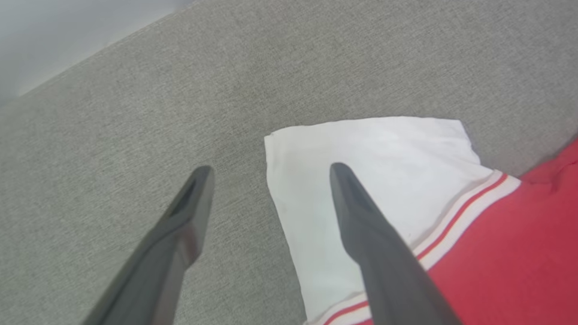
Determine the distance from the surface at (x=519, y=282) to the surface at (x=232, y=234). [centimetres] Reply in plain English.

I get 19 cm.

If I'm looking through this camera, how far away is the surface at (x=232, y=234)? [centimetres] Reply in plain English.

I'd say 19 cm.

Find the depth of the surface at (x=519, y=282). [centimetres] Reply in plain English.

19 cm, roughly.

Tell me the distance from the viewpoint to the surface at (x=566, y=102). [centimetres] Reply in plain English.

The camera is 21 cm from the surface at (x=566, y=102).

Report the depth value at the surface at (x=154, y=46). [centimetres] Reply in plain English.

22 cm, roughly.

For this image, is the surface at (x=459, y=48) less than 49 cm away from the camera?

yes

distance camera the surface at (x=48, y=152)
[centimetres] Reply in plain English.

Somewhere near 21 cm.

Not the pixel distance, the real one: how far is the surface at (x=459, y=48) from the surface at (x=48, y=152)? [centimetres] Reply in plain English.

They're about 31 cm apart.

